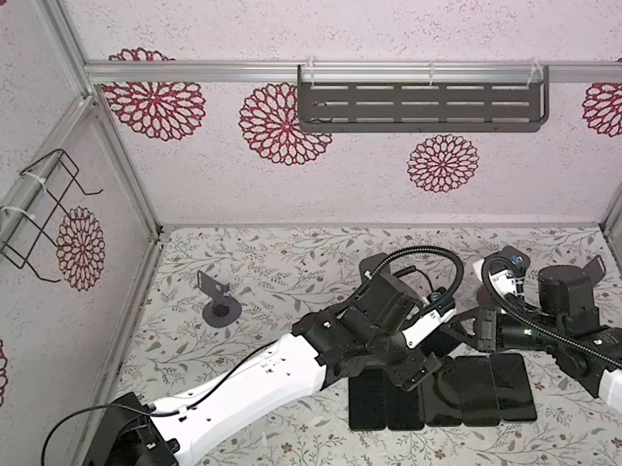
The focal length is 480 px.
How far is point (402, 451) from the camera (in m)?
0.878
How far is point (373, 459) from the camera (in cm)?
86.7
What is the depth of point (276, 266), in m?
1.162
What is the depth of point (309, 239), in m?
1.220
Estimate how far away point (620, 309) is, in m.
1.083
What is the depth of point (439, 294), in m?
0.666
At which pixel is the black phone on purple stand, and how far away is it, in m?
(367, 402), 0.925 m
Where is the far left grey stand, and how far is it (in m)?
(223, 310), 1.064 m
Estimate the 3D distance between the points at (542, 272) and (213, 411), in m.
0.444
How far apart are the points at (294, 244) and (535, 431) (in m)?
0.687
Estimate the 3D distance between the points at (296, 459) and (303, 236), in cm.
55.8
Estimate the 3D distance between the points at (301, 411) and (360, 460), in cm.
14.8
